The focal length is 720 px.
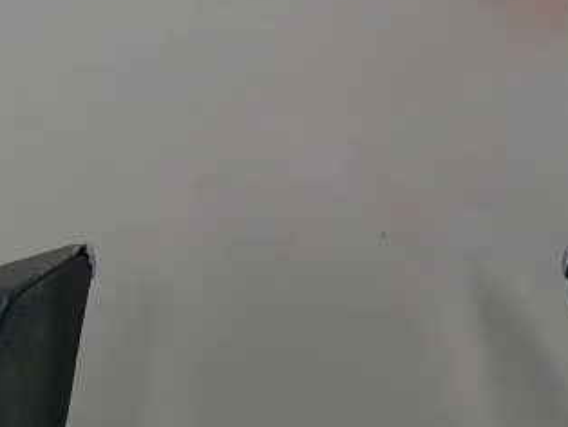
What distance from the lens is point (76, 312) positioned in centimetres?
9.8

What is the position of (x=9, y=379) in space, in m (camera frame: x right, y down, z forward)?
(-0.028, 0.017, 0.071)

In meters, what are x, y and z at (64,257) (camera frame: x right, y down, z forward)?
(-0.029, 0.006, 0.093)

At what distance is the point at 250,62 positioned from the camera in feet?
0.618

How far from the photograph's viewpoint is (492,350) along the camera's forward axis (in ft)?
0.489

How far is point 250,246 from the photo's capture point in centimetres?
16.1

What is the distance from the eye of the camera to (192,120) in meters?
0.180

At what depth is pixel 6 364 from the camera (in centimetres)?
7.0

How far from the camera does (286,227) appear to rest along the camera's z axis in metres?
0.164

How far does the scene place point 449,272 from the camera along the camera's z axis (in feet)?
0.517

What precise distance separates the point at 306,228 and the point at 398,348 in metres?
0.034

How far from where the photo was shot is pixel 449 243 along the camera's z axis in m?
0.161

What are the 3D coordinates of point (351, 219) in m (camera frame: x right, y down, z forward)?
(0.015, 0.001, 0.164)
